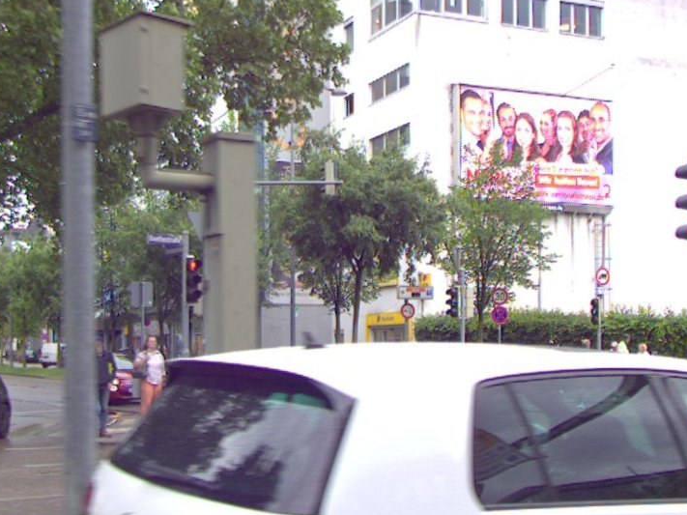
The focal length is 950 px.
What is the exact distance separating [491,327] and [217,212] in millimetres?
34224

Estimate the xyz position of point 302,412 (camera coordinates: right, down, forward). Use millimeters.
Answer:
(-111, 396, 2517)

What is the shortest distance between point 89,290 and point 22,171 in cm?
3126

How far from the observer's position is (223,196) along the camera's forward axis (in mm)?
5982

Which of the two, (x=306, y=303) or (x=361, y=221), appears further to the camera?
(x=306, y=303)

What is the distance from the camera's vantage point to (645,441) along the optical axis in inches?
122

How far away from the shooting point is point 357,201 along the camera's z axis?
94.0 ft

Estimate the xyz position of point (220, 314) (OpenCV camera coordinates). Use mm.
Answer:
(-768, 341, 5832)

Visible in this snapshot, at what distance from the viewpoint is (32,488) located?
937 centimetres

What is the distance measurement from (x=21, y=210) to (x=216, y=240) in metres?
35.4

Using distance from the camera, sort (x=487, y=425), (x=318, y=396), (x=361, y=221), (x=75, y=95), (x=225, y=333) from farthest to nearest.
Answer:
(x=361, y=221)
(x=225, y=333)
(x=75, y=95)
(x=487, y=425)
(x=318, y=396)

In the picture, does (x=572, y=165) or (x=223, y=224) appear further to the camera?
(x=572, y=165)

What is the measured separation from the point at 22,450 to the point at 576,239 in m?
41.0

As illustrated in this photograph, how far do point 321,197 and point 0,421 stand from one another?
14969 millimetres

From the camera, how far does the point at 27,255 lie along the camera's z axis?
1969 inches

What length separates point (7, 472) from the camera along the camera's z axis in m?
10.9

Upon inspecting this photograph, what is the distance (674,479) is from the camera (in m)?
3.01

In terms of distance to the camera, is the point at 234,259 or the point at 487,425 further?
the point at 234,259

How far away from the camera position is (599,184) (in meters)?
51.0

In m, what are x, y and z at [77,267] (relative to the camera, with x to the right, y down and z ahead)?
(-1.48, 0.05, 5.17)

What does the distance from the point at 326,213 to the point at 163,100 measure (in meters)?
26.4

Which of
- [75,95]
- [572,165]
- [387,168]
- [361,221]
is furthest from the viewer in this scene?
[572,165]

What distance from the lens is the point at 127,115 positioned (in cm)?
574
